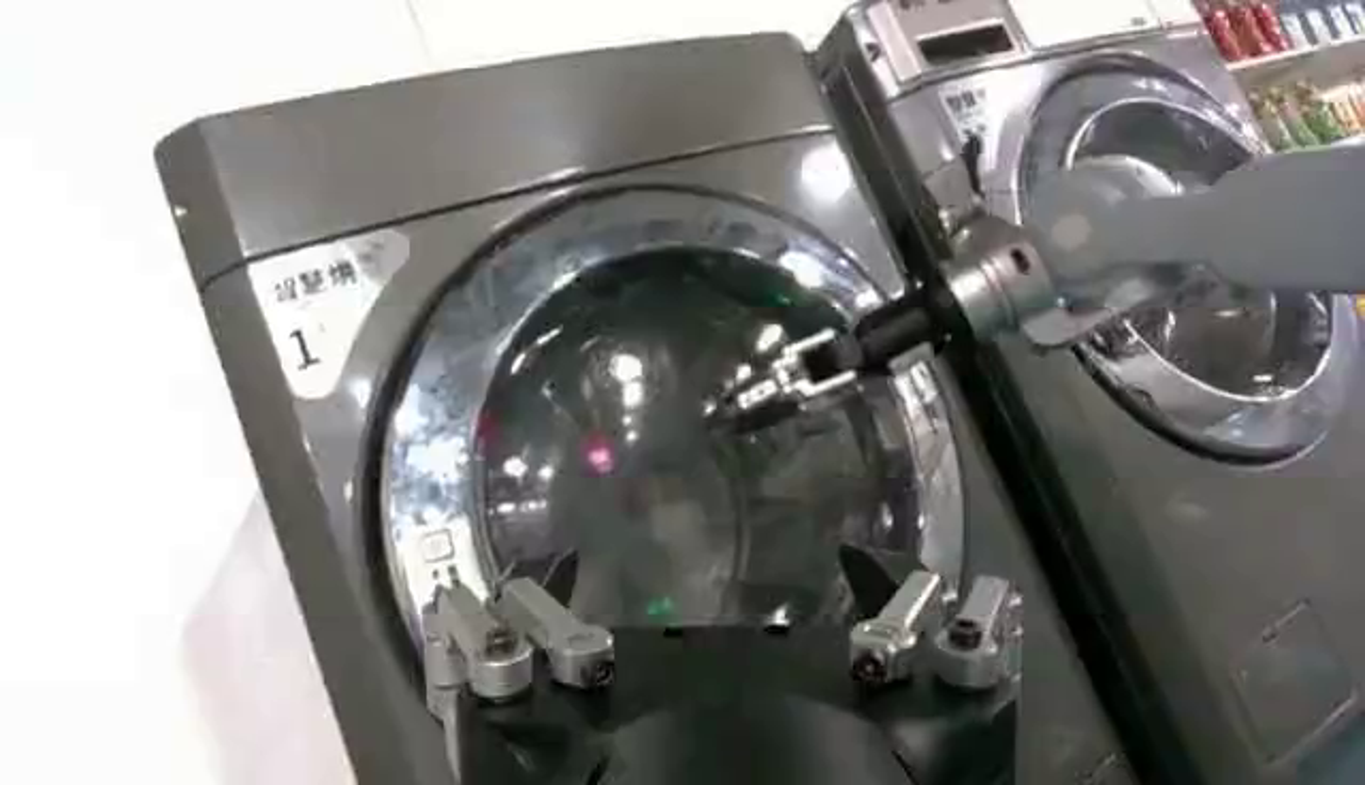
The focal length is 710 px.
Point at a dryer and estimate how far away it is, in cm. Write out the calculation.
Position in the image: (508, 248)
Edge pixels: (259, 471), (896, 265)
Span in pixels = √((896 − 259)² + (471 − 265)²) = 669 px
True span ≈ 65.7 cm
Depth = focal length × true span ÷ span in pixels = 710 × 65.7 ÷ 669 = 69.7 cm
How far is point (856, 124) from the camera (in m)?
0.892
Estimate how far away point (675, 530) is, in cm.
68.2
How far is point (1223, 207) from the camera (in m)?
0.408
